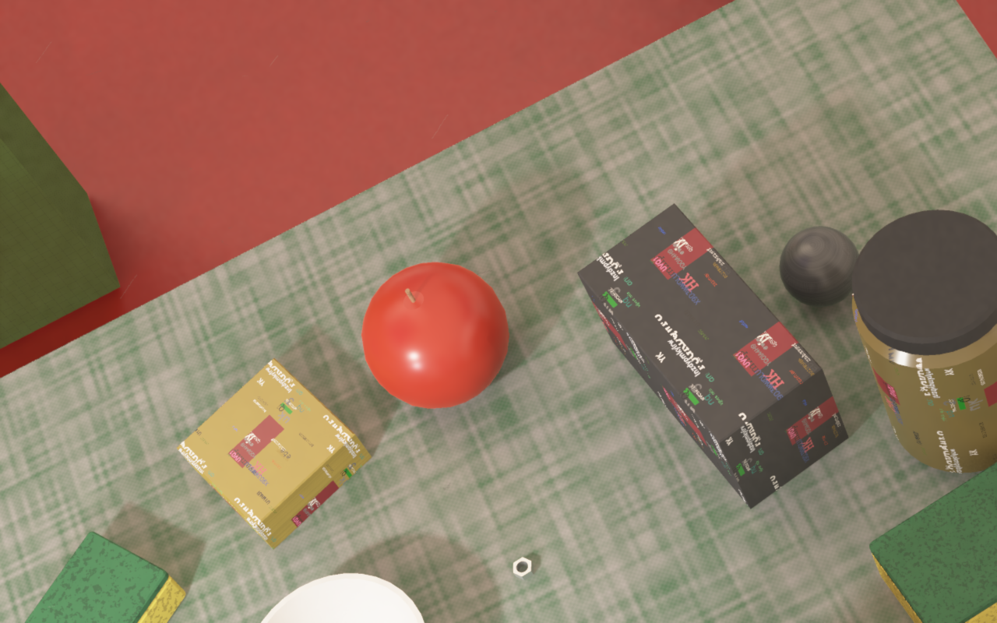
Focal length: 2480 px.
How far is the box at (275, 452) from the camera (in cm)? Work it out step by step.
Actual size ≈ 8.0 cm
Edges: (227, 401), (322, 502)
Size in the image = √((322 - 227)² + (502 - 401)²) = 139 px
Depth = focal length × actual size / size in the image = 2480 × 8.0 / 139 = 142.7 cm
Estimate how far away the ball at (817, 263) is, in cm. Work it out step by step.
Actual size ≈ 4.2 cm
Edges: (810, 305), (824, 226)
Size in the image = √((824 - 810)² + (305 - 226)²) = 80 px
Depth = focal length × actual size / size in the image = 2480 × 4.2 / 80 = 130.2 cm
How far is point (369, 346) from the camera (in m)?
1.322
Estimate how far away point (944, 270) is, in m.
1.153
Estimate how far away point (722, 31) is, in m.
1.435
